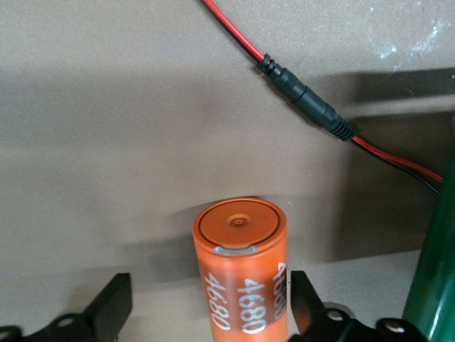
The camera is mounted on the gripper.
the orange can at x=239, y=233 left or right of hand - Right.
